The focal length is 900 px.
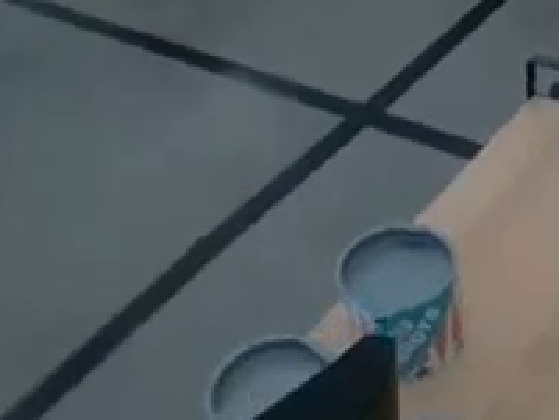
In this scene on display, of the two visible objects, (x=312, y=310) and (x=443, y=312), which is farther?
(x=312, y=310)

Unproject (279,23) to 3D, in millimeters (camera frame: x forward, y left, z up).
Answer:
(2943, -13, 590)

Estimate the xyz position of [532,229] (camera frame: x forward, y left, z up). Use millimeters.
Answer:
(553, -160, -12)

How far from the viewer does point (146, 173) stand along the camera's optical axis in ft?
8.070

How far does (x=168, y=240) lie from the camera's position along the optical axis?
2.236m

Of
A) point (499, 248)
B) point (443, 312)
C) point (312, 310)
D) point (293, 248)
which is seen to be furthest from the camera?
point (293, 248)

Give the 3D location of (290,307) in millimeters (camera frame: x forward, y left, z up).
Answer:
(1991, -31, -212)

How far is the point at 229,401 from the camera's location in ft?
1.438

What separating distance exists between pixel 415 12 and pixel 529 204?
240.1cm

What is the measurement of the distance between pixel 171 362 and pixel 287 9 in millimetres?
1470

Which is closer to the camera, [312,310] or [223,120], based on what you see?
[312,310]

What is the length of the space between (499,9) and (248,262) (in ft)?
4.159

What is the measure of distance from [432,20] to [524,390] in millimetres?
2470

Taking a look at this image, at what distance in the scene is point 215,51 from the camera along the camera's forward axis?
2.879m

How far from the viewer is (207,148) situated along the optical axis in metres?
2.501

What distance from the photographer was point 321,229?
7.110ft

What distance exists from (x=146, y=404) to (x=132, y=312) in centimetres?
27.0

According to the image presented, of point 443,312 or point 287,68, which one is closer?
point 443,312

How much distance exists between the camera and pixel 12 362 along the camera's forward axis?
2026 mm

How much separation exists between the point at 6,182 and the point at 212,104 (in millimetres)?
568

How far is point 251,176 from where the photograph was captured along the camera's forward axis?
7.776ft

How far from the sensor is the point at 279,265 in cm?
210.1

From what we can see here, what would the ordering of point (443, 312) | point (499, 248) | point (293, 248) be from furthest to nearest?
point (293, 248)
point (499, 248)
point (443, 312)
